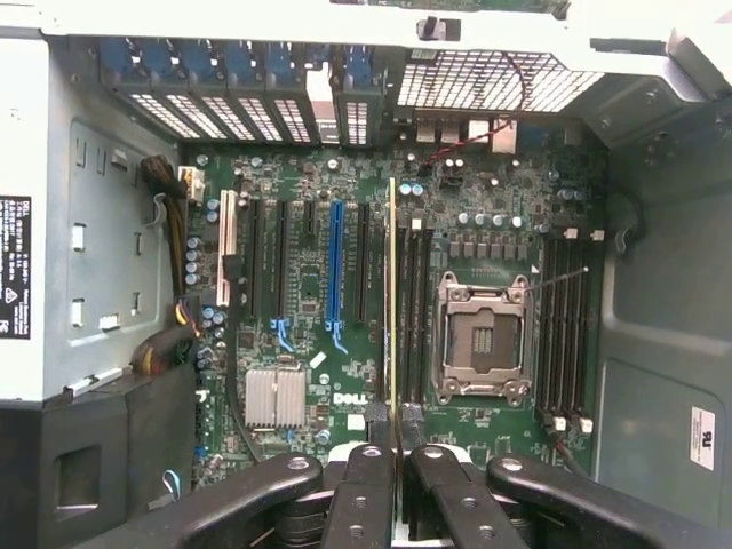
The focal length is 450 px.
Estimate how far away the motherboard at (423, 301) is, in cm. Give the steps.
Physical span ≈ 30.8 cm
Edge pixels: (200, 312), (599, 293)
Span in pixels = √((599 - 200)² + (312 - 293)²) = 399 px
Distance = focal length · physical span / span in pixels = 450 · 30.8 / 399 = 34.7 cm
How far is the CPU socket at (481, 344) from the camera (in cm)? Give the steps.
Physical span ≈ 8.3 cm
Edge pixels: (480, 395), (483, 286)
Span in pixels = √((483 - 480)² + (395 - 286)²) = 109 px
Distance = focal length · physical span / span in pixels = 450 · 8.3 / 109 = 34.3 cm
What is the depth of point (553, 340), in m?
0.35
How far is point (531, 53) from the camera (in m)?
0.20
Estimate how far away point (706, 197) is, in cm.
25.0
